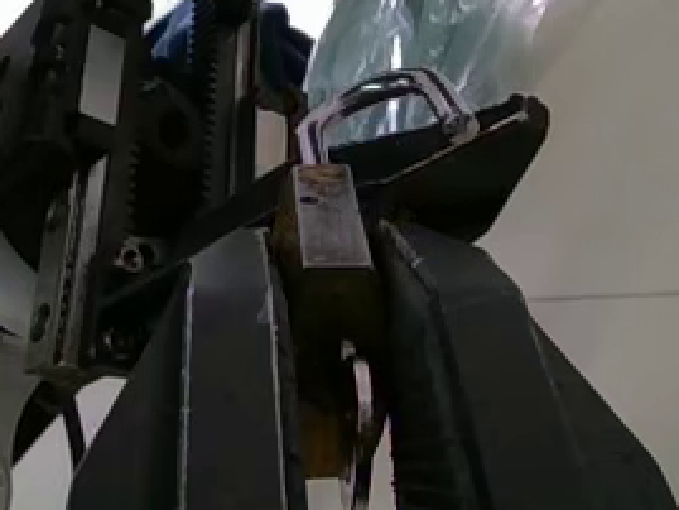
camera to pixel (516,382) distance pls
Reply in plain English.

The z-distance from the camera to pixel (516,382) is 7 cm.

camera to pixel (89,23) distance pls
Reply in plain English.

The z-distance from the camera to pixel (89,23) is 16 cm.

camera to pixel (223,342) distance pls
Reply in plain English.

The z-distance from the camera to pixel (223,342) is 7 cm.

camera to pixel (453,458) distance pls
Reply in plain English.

The z-distance from the camera to pixel (453,458) is 7 cm.

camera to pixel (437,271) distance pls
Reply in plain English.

The z-distance from the camera to pixel (437,271) is 8 cm.

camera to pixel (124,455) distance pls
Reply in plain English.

The z-distance from the camera to pixel (124,455) is 7 cm.

